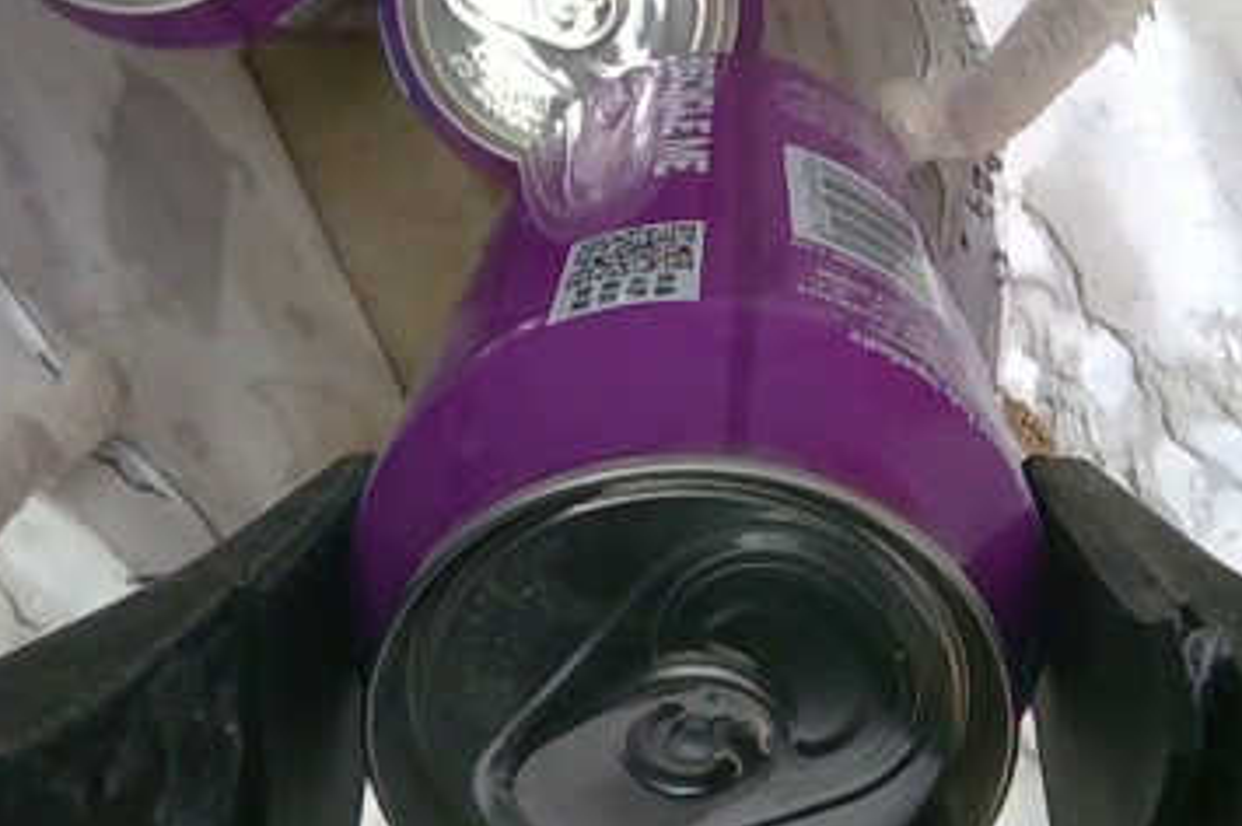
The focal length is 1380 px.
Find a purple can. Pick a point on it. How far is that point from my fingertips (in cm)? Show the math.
Where the fingertips would meet: pixel (713, 476), depth ≈ 14.9 cm
Purple can: pixel (694, 589), depth ≈ 11.1 cm
Forward = object depth − fingertip depth = 11.1 − 14.9 = -3.8 cm
Right of the fingertips ≈ 0.0 cm
Down from the fingertips ≈ 0.4 cm
Distance = √(forward² + right² + down²) = √((-3.8)² + 0.0² + 0.4²) = 3.8 cm
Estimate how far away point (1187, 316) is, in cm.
35.6
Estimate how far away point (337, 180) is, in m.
0.331
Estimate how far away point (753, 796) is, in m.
0.119
